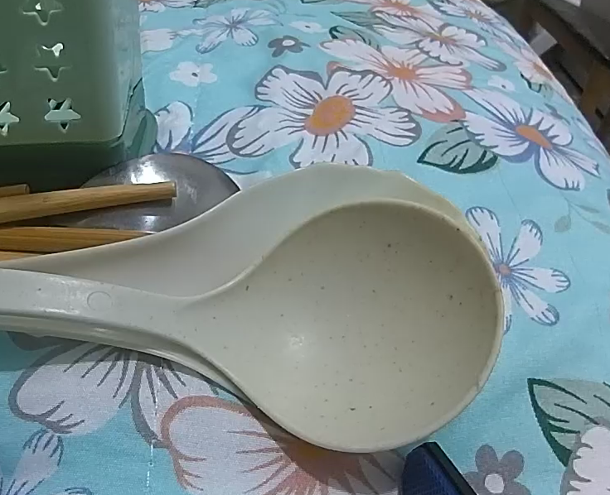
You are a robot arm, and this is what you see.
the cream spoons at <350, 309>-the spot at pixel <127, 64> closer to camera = cream spoons at <350, 309>
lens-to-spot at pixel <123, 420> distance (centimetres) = 9.7
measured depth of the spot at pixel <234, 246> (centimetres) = 10.4
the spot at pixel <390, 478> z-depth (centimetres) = 9.8
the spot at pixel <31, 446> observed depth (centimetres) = 8.8
